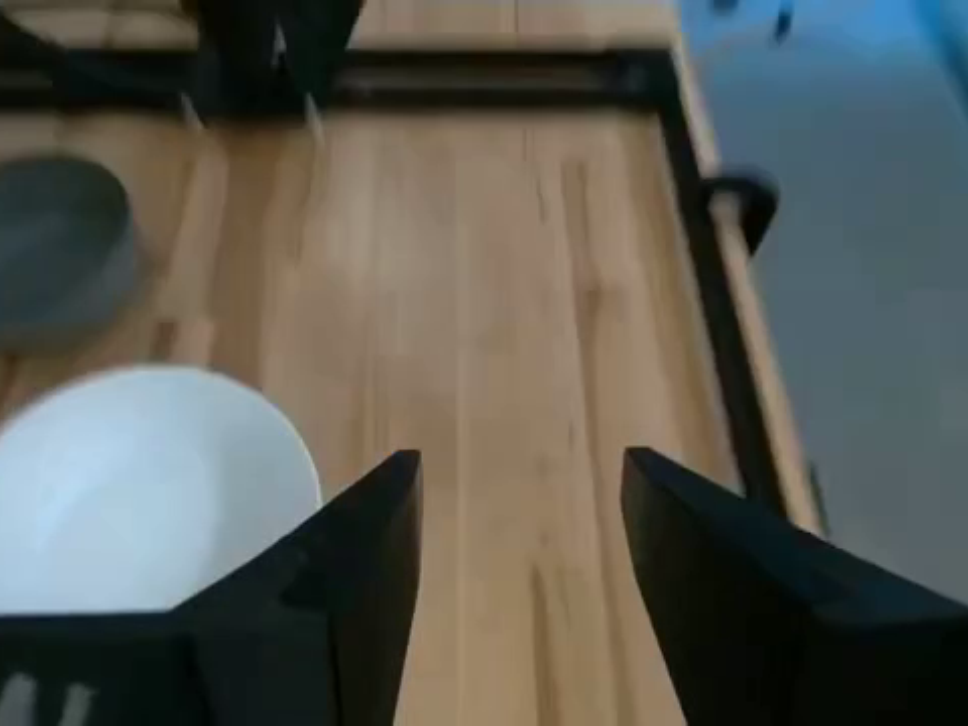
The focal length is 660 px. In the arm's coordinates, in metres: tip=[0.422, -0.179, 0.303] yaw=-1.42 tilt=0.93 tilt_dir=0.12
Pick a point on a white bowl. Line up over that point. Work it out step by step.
White bowl: at (140, 482)
Where the gripper would land: (468, 691)
Gap right in the image ≈ -0.196 m
Gap up in the image ≈ 0.105 m
Image right, in the arm's axes = (cos(yaw), sin(yaw)) = (cos(-1.42), sin(-1.42)) = (0.150, -0.989)
Image up, in the arm's axes = (-sin(yaw), cos(yaw)) = (0.989, 0.150)
Move = gap right · image right + gap up · image up = -0.196 · (0.150, -0.989) + 0.105 · (0.989, 0.150) = (0.074, 0.210) m
Target = tip + move = (0.422, -0.179) + (0.074, 0.210) = (0.496, 0.031) m
Length of the move = √(0.074² + 0.210²) = 0.223 m
Lined up before moving (within 0.02 m)? 0.223 ≥ 0.02, so no
